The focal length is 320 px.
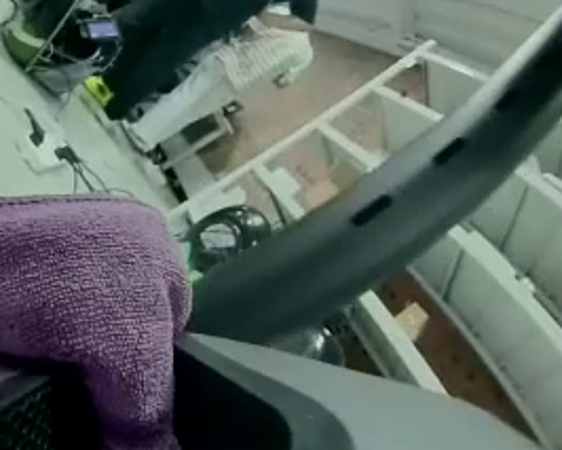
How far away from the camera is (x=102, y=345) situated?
0.227 ft

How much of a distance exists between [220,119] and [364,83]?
1.397m

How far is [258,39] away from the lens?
205.7cm

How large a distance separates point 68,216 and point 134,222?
0.019m

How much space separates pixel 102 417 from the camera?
0.245 feet

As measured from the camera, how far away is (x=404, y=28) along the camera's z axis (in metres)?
3.143

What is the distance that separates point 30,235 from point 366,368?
72.27 inches

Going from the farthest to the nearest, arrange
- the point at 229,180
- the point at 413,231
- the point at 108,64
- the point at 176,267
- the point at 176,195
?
the point at 176,195 → the point at 229,180 → the point at 108,64 → the point at 413,231 → the point at 176,267

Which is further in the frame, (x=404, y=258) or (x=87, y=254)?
(x=404, y=258)

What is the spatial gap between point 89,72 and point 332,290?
1099 millimetres

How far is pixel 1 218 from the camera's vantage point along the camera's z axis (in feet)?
0.202

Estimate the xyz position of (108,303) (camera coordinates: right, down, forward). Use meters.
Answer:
(-0.041, 0.021, 0.072)

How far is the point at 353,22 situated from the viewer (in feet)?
11.620

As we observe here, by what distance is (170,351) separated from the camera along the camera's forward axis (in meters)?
0.085

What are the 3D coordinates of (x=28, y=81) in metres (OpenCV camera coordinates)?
(-0.759, -0.452, 0.717)

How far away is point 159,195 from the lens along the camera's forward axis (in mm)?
1942

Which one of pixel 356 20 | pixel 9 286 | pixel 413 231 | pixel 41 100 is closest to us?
pixel 9 286

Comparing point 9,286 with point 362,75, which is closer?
point 9,286

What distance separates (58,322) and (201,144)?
2978 millimetres

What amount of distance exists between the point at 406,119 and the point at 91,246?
198.6 cm

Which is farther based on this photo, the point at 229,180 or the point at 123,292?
the point at 229,180

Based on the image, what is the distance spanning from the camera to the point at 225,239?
1.047 meters

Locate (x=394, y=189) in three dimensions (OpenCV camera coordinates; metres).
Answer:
(0.054, -0.016, 0.159)
